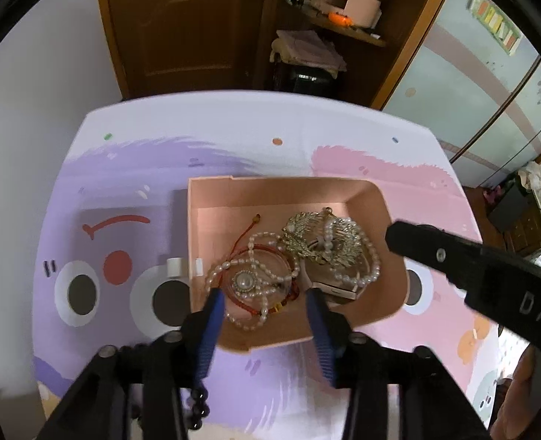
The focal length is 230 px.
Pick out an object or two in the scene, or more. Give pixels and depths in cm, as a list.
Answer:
- round pearl pendant (242, 281): 18.5 cm

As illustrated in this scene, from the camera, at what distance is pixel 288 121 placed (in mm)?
291

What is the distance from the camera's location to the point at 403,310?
0.667 feet

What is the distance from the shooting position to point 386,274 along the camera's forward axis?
194 mm

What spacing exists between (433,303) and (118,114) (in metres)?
0.497

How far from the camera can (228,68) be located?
1.147 meters

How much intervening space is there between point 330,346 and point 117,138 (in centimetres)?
31.9

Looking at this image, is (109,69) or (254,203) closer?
(254,203)

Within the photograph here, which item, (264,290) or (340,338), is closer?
(340,338)

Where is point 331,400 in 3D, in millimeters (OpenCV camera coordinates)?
(58, 162, 154)

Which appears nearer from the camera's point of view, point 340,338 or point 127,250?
point 340,338

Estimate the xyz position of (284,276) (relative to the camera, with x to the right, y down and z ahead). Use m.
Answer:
(0.012, 0.047, 0.190)

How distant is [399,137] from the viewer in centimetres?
33.5

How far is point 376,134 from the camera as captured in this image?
0.320 metres

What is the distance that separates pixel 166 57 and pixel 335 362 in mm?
1488

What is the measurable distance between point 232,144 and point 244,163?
0.032m

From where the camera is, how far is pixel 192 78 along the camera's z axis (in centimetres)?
115.5

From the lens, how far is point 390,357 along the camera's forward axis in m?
0.065
